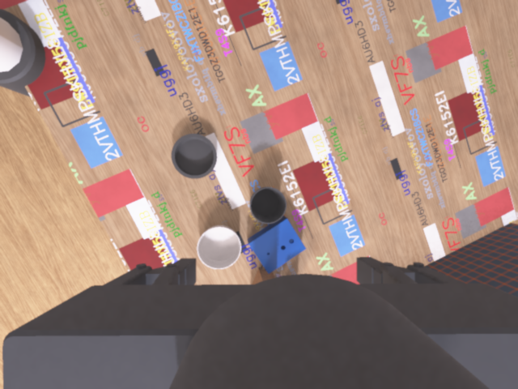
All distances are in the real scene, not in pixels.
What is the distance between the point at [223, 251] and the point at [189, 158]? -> 0.15 metres
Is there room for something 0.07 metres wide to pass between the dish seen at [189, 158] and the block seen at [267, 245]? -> yes
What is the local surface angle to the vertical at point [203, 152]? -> 90 degrees
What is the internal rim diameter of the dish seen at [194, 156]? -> 0.05 metres
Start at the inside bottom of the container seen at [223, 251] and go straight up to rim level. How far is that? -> 0.02 metres
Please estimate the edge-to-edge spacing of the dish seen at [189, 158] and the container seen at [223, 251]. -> 0.07 metres
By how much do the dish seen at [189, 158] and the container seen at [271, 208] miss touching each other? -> 0.07 metres
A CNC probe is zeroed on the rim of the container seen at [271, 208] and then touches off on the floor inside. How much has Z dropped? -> 0.04 metres
